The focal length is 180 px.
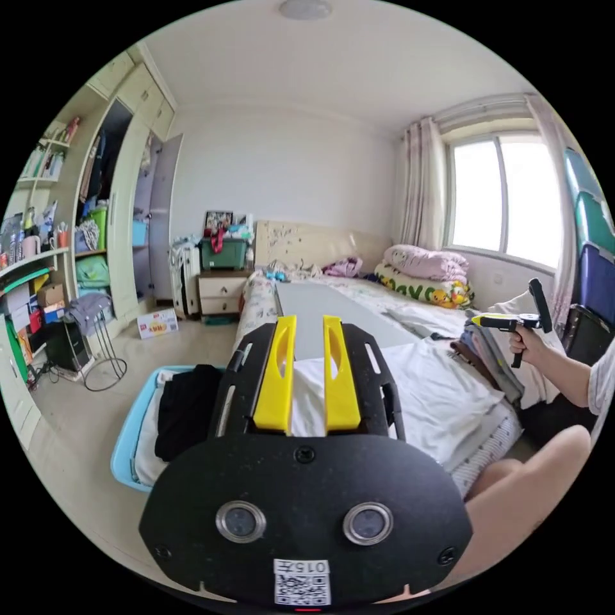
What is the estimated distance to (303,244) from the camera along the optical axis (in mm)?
2236

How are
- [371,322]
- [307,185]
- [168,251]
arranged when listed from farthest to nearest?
[307,185]
[168,251]
[371,322]

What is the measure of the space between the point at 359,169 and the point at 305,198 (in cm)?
98.5

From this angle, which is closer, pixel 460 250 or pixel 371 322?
pixel 371 322

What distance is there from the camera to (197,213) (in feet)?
5.82

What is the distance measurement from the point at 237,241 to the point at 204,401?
5.645 ft

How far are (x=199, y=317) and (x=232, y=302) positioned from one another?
48.8 centimetres

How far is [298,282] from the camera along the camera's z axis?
5.350 feet

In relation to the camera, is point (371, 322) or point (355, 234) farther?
point (355, 234)

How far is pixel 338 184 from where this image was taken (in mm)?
2112

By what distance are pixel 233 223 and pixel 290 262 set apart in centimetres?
88.5

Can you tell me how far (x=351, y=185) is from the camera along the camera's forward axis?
2.15m

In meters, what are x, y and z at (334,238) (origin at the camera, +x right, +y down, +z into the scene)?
(0.323, -1.018, 2.326)

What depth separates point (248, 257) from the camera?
1971 mm

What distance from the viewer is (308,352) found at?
19.84 inches

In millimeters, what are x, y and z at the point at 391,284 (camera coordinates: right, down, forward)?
(848, -305, 1767)

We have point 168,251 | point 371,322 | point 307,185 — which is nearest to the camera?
point 371,322

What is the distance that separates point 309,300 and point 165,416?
90.1 cm

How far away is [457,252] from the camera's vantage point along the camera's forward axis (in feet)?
5.32

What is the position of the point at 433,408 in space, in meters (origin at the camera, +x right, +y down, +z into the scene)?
(0.256, 0.199, 0.294)

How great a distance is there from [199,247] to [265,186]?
1.11 meters

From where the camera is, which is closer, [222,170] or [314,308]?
[314,308]

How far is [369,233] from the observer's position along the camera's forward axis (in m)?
2.44
